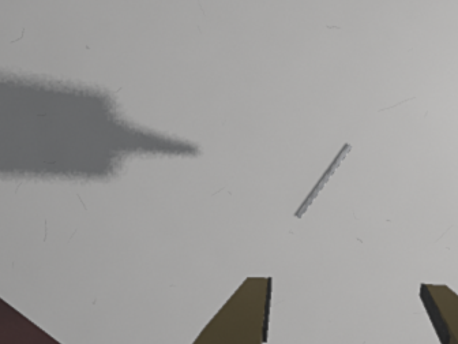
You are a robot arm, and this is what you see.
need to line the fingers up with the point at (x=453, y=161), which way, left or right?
right
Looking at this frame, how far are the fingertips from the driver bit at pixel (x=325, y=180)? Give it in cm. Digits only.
11.2
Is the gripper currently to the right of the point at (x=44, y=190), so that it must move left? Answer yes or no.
yes
